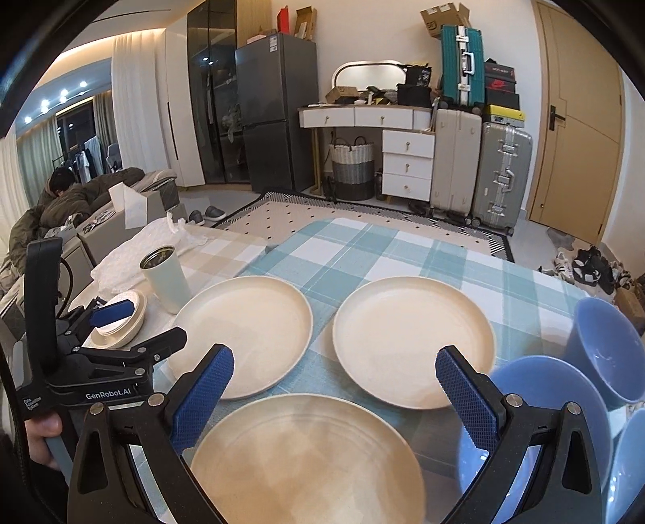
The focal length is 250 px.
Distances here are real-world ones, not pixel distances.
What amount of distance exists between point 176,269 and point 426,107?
1.857m

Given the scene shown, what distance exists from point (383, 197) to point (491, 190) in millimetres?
943

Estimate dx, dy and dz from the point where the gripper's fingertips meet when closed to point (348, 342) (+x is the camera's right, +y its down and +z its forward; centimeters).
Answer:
(1.7, 4.4, 17.5)

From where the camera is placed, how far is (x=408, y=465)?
161 mm

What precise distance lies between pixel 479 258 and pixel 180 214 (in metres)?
1.890

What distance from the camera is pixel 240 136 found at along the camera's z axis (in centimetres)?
221.7

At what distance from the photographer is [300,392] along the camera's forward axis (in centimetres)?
25.1

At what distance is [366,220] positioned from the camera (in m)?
1.762

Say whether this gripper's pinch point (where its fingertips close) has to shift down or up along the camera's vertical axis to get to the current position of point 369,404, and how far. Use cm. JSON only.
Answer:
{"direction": "down", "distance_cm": 9.9}

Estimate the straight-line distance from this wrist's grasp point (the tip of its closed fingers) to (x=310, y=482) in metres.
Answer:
0.153

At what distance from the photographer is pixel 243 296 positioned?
0.368 m

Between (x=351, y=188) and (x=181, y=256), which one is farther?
(x=351, y=188)

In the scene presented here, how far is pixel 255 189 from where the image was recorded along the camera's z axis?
7.881 ft

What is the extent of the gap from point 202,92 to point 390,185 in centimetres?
249.3

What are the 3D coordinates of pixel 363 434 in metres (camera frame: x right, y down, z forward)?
(0.027, 0.145, 0.196)

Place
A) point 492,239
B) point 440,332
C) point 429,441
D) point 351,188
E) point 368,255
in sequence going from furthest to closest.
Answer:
point 351,188 > point 492,239 > point 368,255 > point 440,332 > point 429,441

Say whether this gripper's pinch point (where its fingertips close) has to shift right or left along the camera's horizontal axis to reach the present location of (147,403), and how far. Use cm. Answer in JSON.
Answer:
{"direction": "left", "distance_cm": 6.3}

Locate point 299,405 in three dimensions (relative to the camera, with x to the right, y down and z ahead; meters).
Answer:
(-0.037, 0.132, 0.232)

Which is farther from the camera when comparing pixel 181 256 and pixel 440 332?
pixel 181 256

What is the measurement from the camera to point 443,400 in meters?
0.232

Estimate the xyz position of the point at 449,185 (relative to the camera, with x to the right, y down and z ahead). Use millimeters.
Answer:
(863, -706, 1619)

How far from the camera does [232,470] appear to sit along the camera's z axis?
0.174 metres

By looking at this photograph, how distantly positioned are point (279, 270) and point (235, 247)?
0.348 metres

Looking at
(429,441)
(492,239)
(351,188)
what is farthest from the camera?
(351,188)

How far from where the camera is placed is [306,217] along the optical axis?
183.8 cm

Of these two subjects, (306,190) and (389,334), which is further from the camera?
(306,190)

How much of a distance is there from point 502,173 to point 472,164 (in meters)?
0.236
